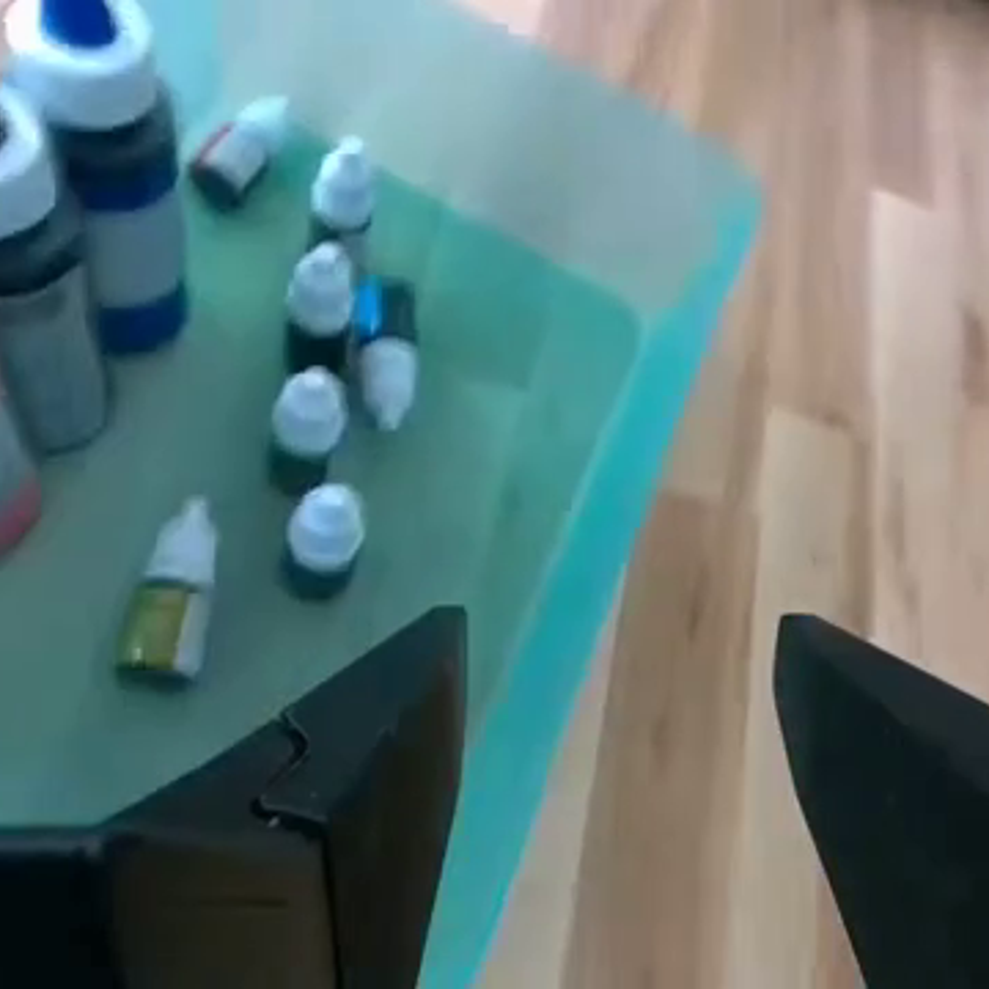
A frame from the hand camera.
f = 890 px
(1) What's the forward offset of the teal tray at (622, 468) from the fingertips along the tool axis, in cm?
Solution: 18.5
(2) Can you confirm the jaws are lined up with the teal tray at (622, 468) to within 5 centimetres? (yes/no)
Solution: yes
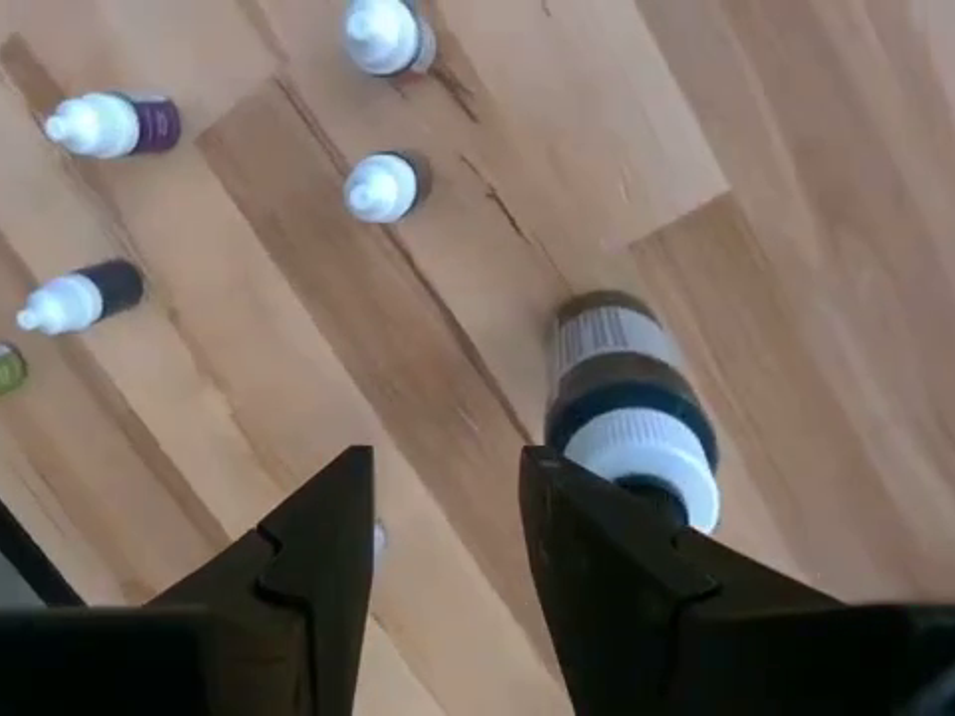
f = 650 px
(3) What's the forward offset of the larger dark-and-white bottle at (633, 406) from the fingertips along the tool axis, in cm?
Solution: 1.9
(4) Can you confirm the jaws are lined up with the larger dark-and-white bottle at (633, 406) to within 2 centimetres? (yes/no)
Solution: no
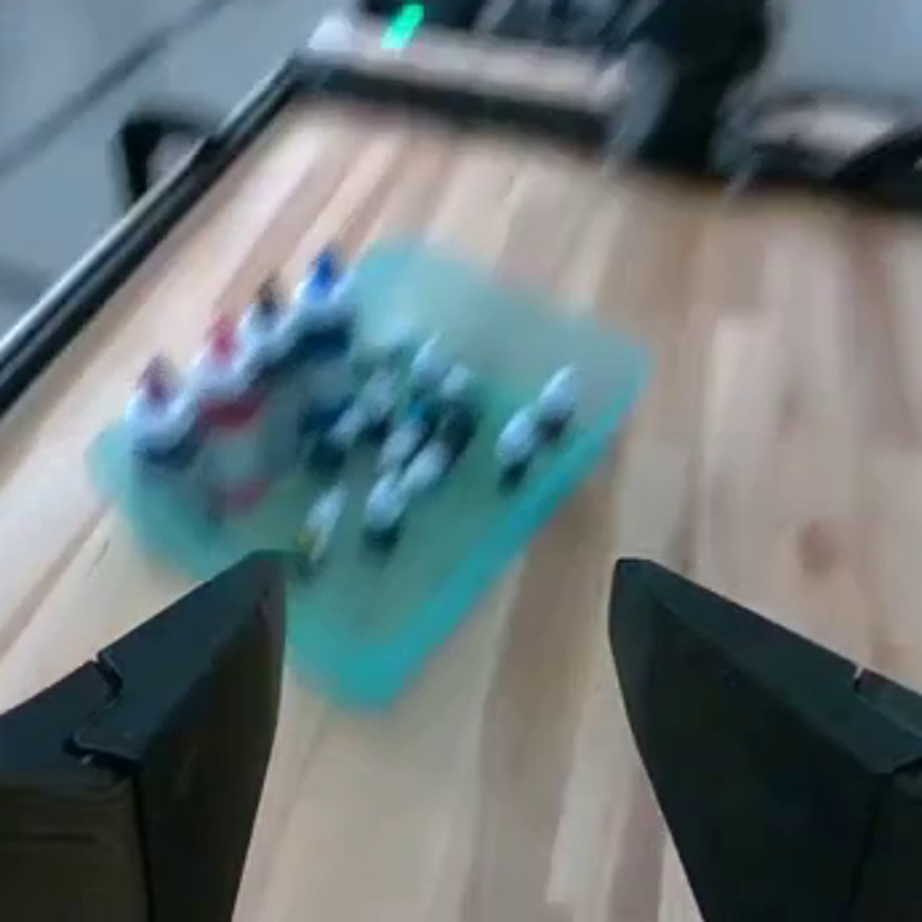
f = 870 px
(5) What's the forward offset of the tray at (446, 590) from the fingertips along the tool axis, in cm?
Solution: 29.8
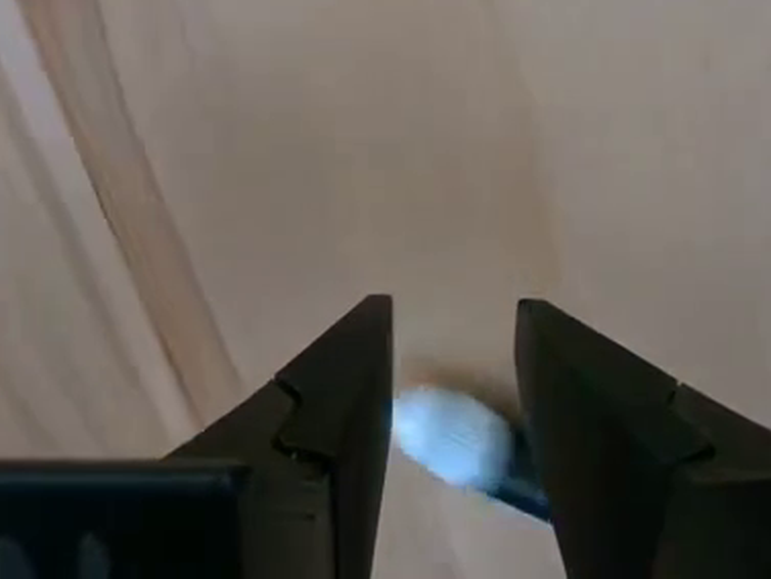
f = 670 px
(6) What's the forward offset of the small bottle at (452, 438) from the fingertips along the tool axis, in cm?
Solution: 2.4
